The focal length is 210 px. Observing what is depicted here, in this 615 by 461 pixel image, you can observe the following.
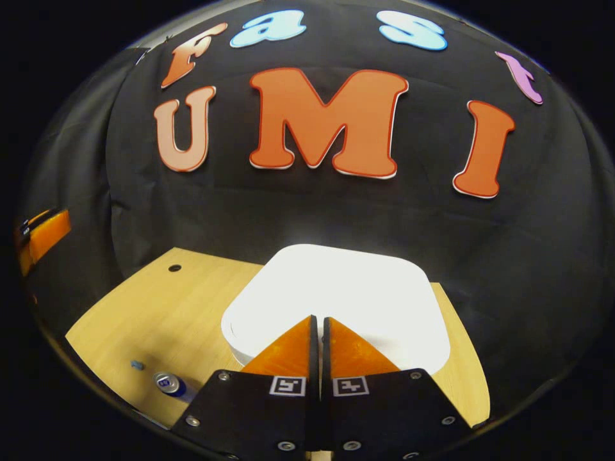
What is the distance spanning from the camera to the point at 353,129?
354mm

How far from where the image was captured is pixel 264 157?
433 millimetres

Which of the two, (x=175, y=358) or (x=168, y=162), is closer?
(x=175, y=358)

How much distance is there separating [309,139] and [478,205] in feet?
1.393

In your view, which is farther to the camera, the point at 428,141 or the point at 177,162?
the point at 177,162

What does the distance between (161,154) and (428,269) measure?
2.953 ft

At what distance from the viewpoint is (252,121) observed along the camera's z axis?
0.398 m

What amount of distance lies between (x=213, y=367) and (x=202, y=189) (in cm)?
52.0

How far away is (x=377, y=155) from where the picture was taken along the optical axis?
37.1cm

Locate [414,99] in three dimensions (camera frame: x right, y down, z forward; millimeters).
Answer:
(208, -301, 286)

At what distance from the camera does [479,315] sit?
47.9cm

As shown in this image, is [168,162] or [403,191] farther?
[168,162]

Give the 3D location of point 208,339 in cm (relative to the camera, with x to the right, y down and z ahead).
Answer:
(-24.5, 29.5, 38.9)

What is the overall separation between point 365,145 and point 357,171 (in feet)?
0.215

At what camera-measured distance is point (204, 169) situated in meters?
0.490

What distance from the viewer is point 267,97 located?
1.160 feet

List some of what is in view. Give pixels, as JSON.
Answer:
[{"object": "bin lid", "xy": [348, 289]}]

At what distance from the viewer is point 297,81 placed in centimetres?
32.2
